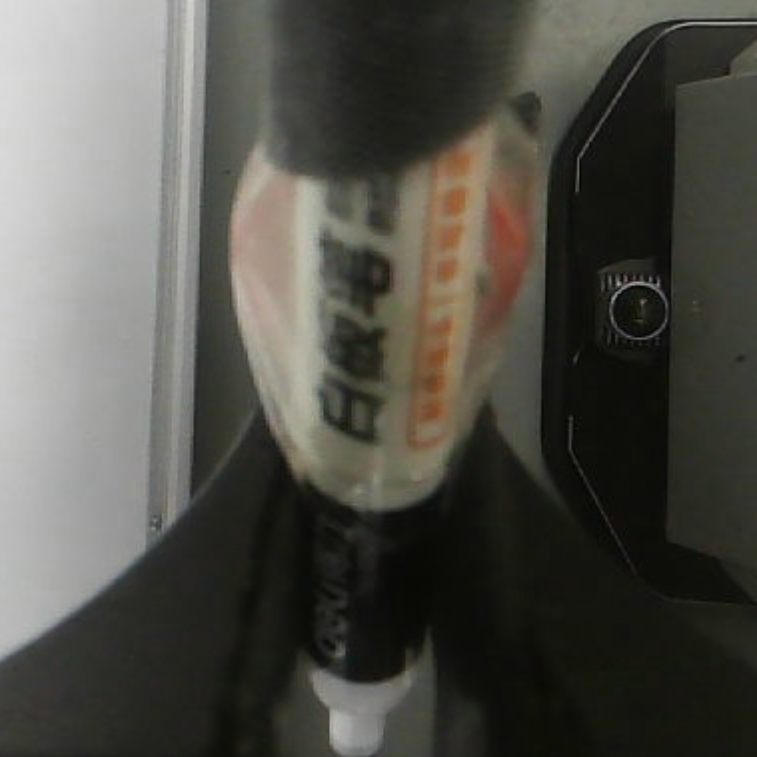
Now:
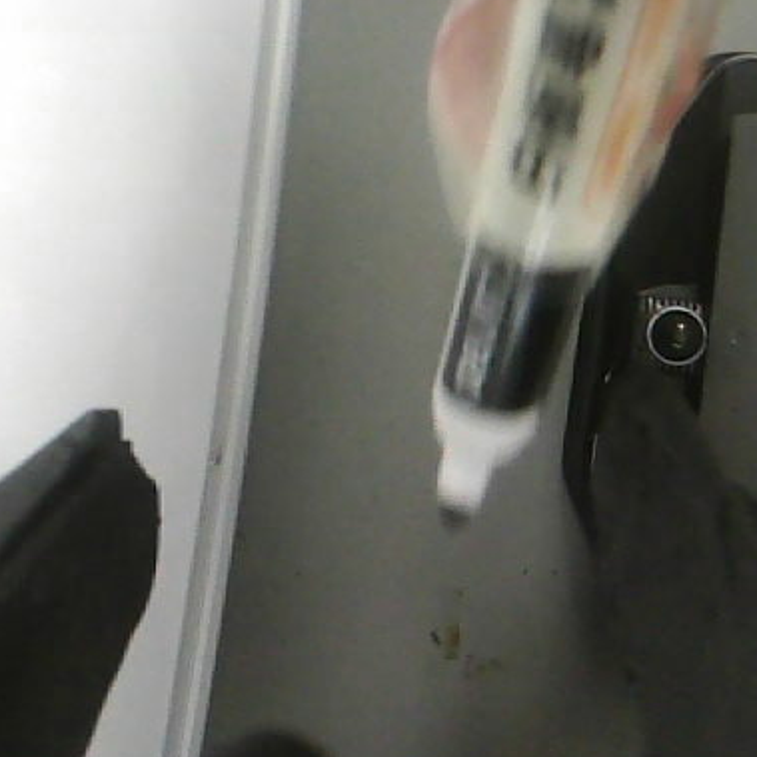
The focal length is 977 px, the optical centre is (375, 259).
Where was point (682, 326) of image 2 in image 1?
[643, 301]
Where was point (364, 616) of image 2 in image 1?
hidden
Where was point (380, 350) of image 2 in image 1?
hidden
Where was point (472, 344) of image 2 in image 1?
moved
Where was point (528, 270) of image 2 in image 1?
moved
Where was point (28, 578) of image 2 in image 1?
on the gripper
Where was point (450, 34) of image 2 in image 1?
moved
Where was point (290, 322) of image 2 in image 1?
hidden
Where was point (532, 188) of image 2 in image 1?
moved
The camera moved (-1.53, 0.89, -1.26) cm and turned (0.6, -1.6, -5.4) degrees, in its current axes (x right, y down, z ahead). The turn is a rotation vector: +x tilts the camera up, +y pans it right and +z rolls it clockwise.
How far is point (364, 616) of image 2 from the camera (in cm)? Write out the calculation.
In image 1: hidden, so can't triangulate
Estimated depth: about 104.5 cm
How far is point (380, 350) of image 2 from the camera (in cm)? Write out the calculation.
In image 1: hidden, so can't triangulate
Estimated depth: about 105.2 cm
